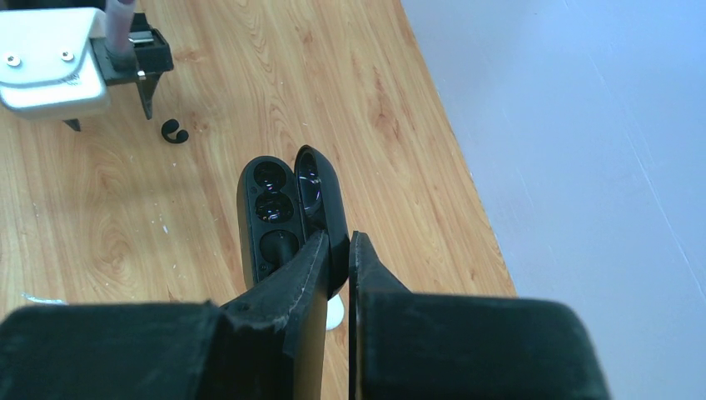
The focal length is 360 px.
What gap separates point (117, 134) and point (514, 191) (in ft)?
1.806

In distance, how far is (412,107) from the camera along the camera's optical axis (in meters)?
0.608

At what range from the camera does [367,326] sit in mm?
40

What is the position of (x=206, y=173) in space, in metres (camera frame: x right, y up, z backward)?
(-0.157, 0.027, -0.394)

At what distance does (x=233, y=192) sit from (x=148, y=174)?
0.086 m

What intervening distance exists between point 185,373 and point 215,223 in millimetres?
372

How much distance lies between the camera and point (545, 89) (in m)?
0.509

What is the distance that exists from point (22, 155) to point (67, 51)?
0.214 m

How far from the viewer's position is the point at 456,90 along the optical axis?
627 millimetres

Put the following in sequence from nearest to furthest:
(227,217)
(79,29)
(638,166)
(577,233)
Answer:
(79,29), (227,217), (638,166), (577,233)

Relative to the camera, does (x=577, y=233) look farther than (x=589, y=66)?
Yes

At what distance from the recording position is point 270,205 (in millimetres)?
150

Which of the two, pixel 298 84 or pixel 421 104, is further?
pixel 421 104

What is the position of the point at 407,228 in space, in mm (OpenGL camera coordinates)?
(85, -45, -523)

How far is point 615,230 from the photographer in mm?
474

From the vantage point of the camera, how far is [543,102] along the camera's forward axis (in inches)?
20.34

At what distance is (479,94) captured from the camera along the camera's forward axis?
0.592m
